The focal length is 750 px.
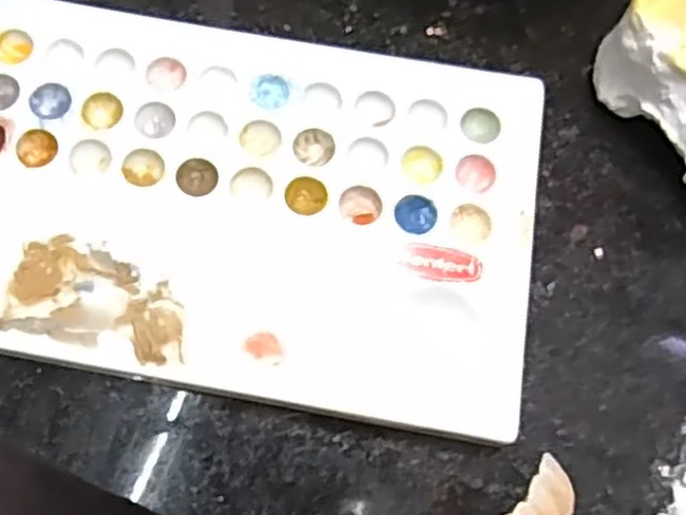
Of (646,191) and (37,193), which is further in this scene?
(646,191)

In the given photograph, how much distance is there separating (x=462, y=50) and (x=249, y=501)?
0.14 metres

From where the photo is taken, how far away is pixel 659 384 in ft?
0.65

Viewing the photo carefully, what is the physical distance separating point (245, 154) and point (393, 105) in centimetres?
4.1

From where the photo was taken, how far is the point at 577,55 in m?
0.22

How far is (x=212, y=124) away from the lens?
0.19m

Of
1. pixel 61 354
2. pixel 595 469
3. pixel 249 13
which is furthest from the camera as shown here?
pixel 249 13

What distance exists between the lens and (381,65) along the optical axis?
0.662 feet

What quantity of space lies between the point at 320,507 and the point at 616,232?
10.5cm

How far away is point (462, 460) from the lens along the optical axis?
0.612 feet

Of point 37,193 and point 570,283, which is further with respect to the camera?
point 570,283

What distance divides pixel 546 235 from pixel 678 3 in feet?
0.21

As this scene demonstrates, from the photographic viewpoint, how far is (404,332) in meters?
0.18

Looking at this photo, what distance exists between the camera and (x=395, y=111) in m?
0.20

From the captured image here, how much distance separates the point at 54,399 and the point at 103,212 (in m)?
0.05

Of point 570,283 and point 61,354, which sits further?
point 570,283

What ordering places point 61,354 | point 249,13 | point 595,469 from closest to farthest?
point 61,354, point 595,469, point 249,13

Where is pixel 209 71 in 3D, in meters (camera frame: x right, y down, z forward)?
(-0.035, -0.049, 0.195)

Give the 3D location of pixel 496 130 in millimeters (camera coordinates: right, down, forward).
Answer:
(38, -33, 202)

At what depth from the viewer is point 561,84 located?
22.0cm

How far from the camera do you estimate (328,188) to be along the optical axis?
191 millimetres

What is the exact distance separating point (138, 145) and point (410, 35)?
84 mm

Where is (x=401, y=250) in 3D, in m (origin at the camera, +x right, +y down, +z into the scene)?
(0.013, -0.002, 0.188)
